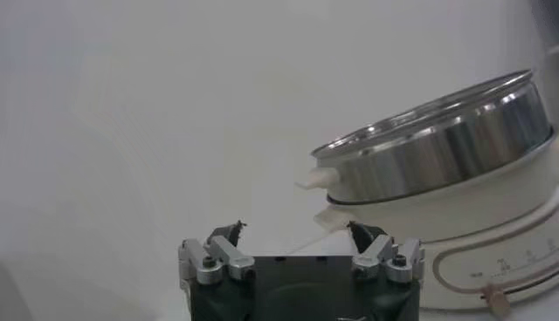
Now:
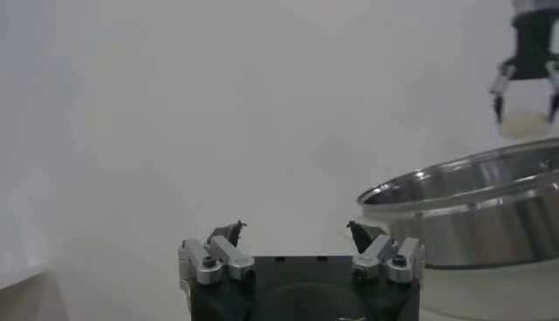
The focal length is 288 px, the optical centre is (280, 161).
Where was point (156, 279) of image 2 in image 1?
[120, 257]
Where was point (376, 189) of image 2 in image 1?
[331, 145]
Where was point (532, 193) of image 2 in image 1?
[459, 119]
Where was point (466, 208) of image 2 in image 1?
[405, 140]
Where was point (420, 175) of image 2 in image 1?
[371, 130]
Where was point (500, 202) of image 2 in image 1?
[432, 131]
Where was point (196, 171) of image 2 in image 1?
[151, 143]
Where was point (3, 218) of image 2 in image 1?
out of view
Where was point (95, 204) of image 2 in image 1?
[42, 186]
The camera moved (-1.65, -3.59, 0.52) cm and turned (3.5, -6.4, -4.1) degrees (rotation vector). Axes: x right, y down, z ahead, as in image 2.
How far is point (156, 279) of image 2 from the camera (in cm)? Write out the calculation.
Match in image 1: (120, 257)
Lens distortion: small
With the camera's turn undone = (120, 257) rotated by (-3.5, 6.4, 4.1) degrees = (150, 261)
Disparity in y = 261 - 279 = -18 px
Pixels from centre = 261 - 161 = 100 px
Depth = (focal length × move down - pixels from centre × move ahead) / disparity = (288 × (-3.59) - 100 × 0.52) / (-18) = (-1033.92 - 52) / (-18) = -1085.92 / (-18) = 60.3 cm
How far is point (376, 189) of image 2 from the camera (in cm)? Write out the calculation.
Match in image 1: (331, 145)
Lens distortion: small
With the camera's turn undone = (331, 145) rotated by (-3.5, 6.4, 4.1) degrees = (365, 167)
Disparity in y = 167 - 189 = -22 px
Pixels from centre = 167 - 161 = 6 px
Depth = (focal length × move down - pixels from centre × move ahead) / disparity = (288 × (-3.59) - 6 × 0.52) / (-22) = (-1033.92 - 3.12) / (-22) = -1037.04 / (-22) = 47.1 cm
